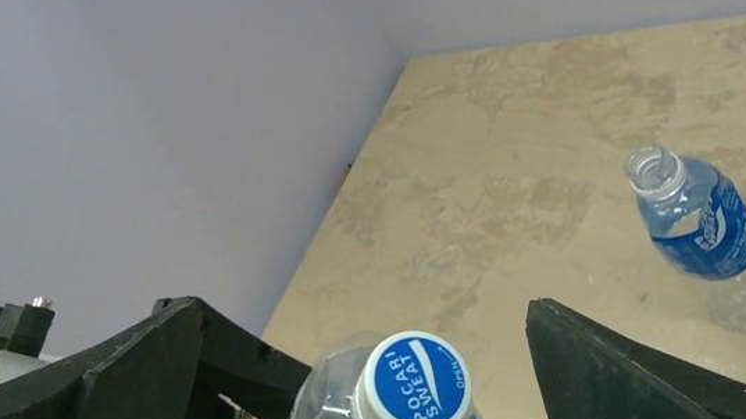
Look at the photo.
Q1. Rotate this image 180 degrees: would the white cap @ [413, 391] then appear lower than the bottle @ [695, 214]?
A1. no

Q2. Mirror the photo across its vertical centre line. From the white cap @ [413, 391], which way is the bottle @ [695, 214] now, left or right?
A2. left

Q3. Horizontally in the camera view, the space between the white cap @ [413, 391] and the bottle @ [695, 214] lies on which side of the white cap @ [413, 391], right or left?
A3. right

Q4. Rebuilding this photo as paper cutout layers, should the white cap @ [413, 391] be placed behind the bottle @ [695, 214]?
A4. no

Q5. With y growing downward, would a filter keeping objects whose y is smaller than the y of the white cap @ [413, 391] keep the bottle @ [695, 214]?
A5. yes

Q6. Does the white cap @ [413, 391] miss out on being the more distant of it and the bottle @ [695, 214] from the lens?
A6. yes

